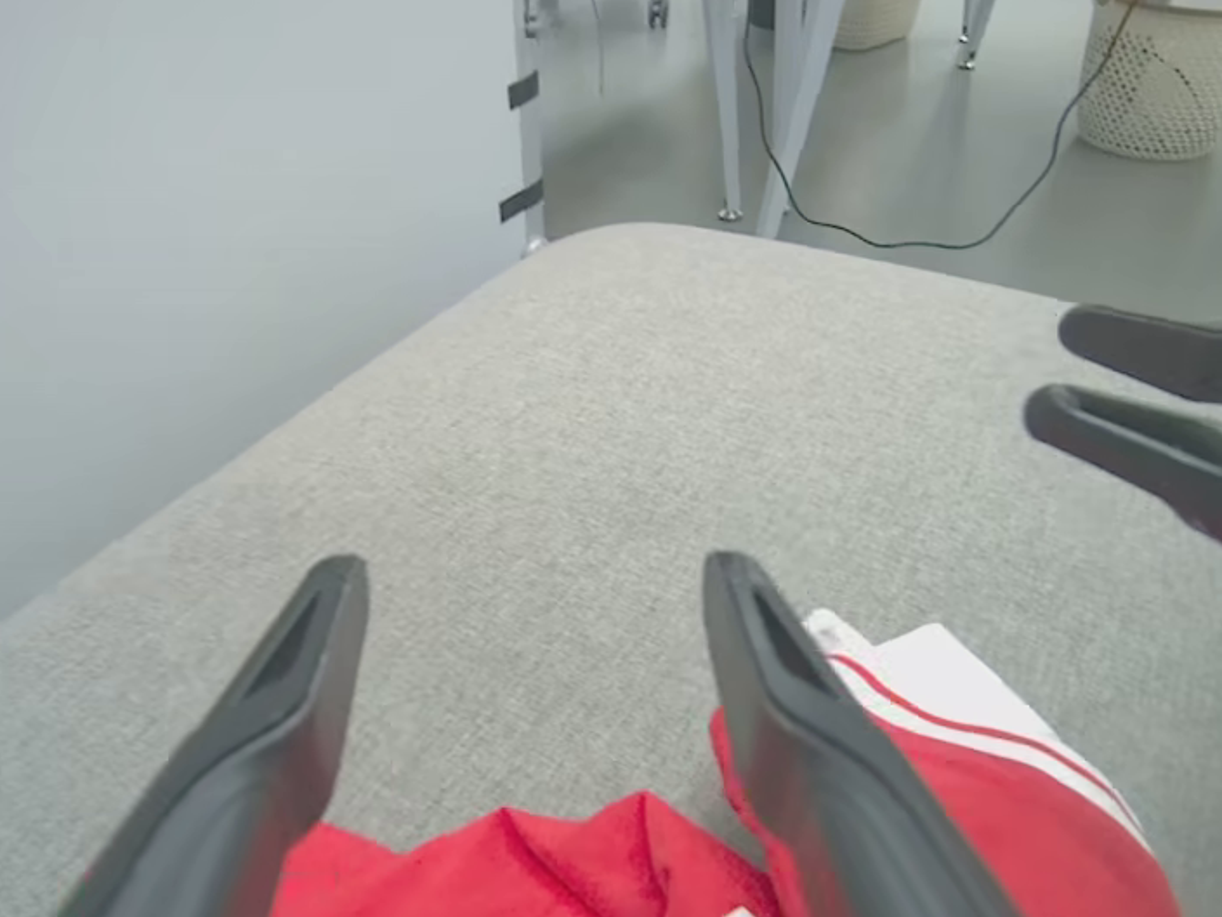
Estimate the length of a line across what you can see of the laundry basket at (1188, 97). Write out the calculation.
True span ≈ 31.8 cm
Opposite edges: (1187, 159), (1191, 10)
Span in pixels = sqrt((1191 - 1187)^2 + (159 - 10)^2) = 149 px
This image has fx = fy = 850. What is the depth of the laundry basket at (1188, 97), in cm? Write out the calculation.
Distance from the camera = focal length * true span / span in pixels = 850 * 31.8 / 149 = 181.4 cm
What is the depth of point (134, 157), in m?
0.494
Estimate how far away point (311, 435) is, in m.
0.420
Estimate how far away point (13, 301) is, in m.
0.472
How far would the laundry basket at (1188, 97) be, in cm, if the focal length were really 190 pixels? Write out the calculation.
Distance from the camera = focal length * true span / span in pixels = 190 * 31.8 / 149 = 40.6 cm
